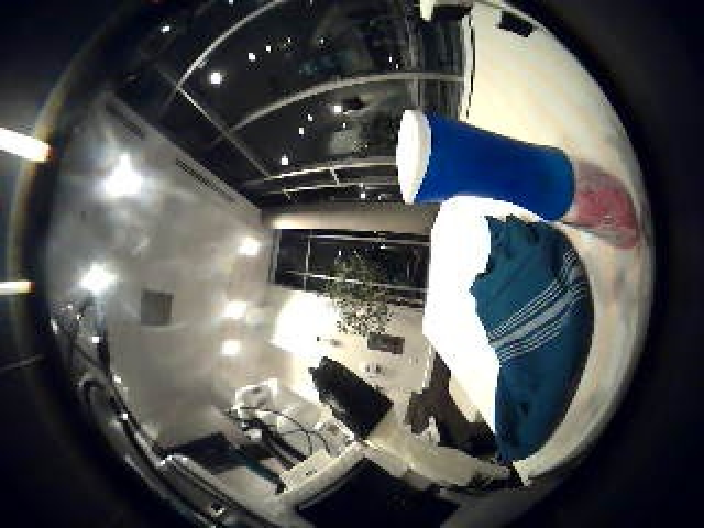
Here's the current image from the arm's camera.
How much distance separates the camera from the spot at pixel <491, 205>? Tell me briefly.
0.38 m from the camera.
How much distance separates the camera from the spot at pixel <346, 163>? Tell me briefly.
2.21 m from the camera.
How much distance separates the camera from the spot at pixel <293, 291>? Tell me briefly.
3.45 m from the camera.
How much distance separates the camera from the spot at pixel <203, 289>? Tell me briefly.
2.12 m from the camera.
How much distance separates the camera from the spot at pixel <309, 216>? Tell me briefly.
2.99 m from the camera.
How much distance separates the camera from the spot at pixel <348, 207>? Tell me briefly.
2.85 m from the camera.
